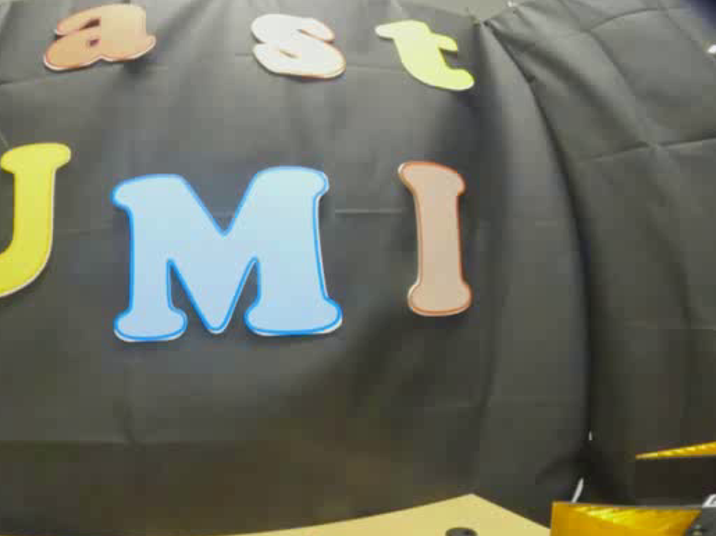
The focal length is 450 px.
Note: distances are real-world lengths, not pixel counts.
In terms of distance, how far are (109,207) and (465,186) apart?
0.662m

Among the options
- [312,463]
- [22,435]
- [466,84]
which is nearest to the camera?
[22,435]

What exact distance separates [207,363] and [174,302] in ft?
0.402

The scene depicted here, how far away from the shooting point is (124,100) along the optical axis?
665 millimetres

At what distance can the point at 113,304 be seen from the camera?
1.985 feet

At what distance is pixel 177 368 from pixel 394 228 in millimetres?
470

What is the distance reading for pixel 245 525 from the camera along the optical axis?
0.608 m

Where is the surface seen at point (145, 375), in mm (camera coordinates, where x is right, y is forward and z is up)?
(-322, 603, -185)

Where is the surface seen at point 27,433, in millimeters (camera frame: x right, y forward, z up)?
(-501, 499, -285)

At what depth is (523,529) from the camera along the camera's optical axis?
0.584 meters

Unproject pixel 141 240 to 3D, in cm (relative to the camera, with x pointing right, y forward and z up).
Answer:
(-33.0, 63.3, 5.7)

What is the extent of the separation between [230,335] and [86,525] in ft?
1.448

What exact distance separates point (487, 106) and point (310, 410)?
0.778m

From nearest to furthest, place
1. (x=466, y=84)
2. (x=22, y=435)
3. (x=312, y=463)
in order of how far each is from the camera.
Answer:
(x=22, y=435) < (x=312, y=463) < (x=466, y=84)

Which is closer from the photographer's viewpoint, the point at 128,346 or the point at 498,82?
the point at 128,346

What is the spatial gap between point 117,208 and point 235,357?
1.111ft

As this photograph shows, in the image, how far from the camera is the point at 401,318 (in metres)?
0.786

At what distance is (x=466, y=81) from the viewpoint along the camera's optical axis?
0.895m

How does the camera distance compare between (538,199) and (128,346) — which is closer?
(128,346)

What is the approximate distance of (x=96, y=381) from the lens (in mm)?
568

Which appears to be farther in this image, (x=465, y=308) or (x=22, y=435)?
(x=465, y=308)

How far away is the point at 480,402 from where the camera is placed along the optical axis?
2.607ft

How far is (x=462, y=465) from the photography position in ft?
2.570
